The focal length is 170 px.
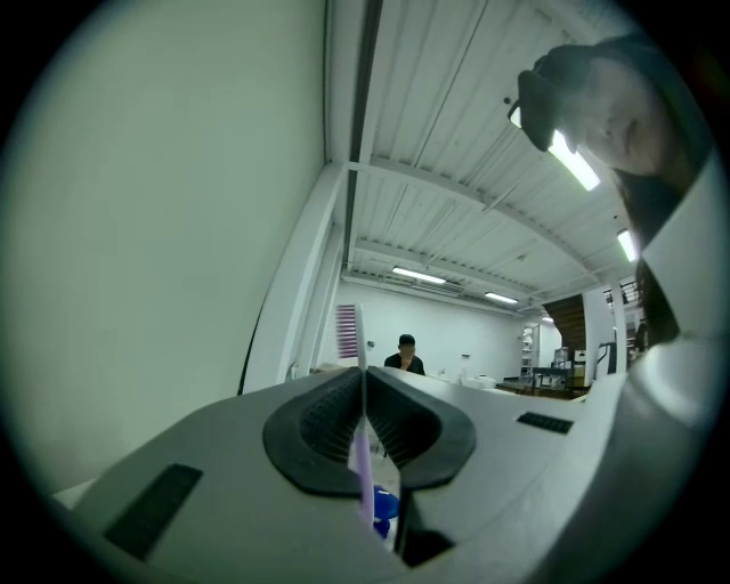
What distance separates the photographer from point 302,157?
2.954 ft

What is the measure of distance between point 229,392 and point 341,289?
12.179 ft

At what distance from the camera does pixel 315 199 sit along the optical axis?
1.222 meters

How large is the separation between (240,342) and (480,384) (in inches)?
212.77

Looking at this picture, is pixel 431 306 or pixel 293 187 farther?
pixel 431 306

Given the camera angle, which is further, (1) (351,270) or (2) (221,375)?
(1) (351,270)

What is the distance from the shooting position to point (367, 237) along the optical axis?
3.022 m

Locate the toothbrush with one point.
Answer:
[363, 472]

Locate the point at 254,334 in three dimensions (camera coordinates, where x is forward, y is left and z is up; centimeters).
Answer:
(92.5, 65.4, -28.5)

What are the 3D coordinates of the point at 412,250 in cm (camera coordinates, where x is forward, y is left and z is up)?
(314.1, -93.3, 71.3)

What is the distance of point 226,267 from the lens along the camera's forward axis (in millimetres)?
569

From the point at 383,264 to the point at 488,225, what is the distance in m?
2.244

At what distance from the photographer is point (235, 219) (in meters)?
0.541

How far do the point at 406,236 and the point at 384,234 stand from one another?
0.368 meters

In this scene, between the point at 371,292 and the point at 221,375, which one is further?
the point at 371,292

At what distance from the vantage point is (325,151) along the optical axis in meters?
1.196

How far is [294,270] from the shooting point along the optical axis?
106.6cm

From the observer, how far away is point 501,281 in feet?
11.097
